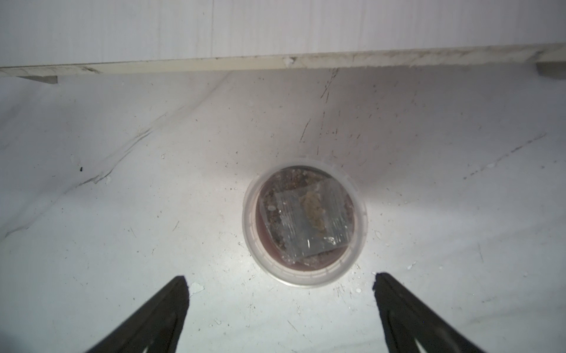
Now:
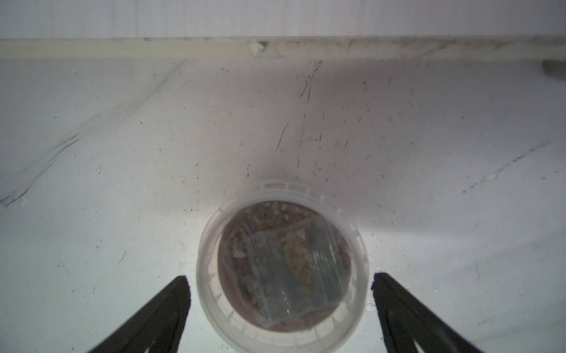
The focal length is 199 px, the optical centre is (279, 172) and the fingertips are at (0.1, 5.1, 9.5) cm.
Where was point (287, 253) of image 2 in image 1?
[306, 206]
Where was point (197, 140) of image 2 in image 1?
[237, 133]
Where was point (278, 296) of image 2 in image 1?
[299, 240]
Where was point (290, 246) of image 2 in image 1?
[308, 201]
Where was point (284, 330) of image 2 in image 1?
[302, 269]
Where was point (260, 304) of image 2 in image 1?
[286, 245]
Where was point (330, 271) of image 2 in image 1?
[338, 221]
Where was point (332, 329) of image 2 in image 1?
[338, 266]
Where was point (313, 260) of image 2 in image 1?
[326, 212]
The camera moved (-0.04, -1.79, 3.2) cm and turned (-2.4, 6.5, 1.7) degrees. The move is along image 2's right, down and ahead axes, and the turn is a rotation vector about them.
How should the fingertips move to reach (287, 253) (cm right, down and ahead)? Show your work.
Match in image 1: (306, 206)
Lens distortion: small
Without the rotation = (306, 206) rotated by (2.4, -6.5, -1.7) degrees = (284, 197)
Shift in y = 197 − 253 = -56 px
Pixels from centre = 197 − 172 = 25 px
Depth = (focal length × move down − pixels from centre × move ahead) ÷ shift = (199 × (-1.79) − 25 × 3.2) ÷ (-56) = (-356.21 − 80) ÷ (-56) = -436.21 ÷ (-56) = 7.8 cm
Right of the camera ≈ 0.3 cm
Down from the camera ≈ 3.0 cm
From the fingertips = (right, down, depth) − fingertips = (0.3, 3.0, 7.8) − (0.1, 5.1, 9.5) = (0.2, -2.1, -1.7) cm
Would closing now pinch that exact spot? no
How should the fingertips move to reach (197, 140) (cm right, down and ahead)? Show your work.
Match in image 1: (237, 133)
Lens distortion: small
Without the rotation = (237, 133) rotated by (2.4, -6.5, -1.7) degrees = (211, 125)
Shift in y = 125 − 140 = -15 px
Pixels from centre = 125 − 172 = -47 px
Depth = (focal length × move down − pixels from centre × move ahead) ÷ shift = (199 × (-1.79) − (-47) × 3.2) ÷ (-15) = (-356.21 − (-150.4)) ÷ (-15) = -205.81 ÷ (-15) = 13.7 cm
Right of the camera ≈ -5.7 cm
Down from the camera ≈ -2.0 cm
From the fingertips = (right, down, depth) − fingertips = (-5.7, -2.0, 13.7) − (0.1, 5.1, 9.5) = (-5.8, -7.1, 4.2) cm
Would closing now pinch that exact spot? no
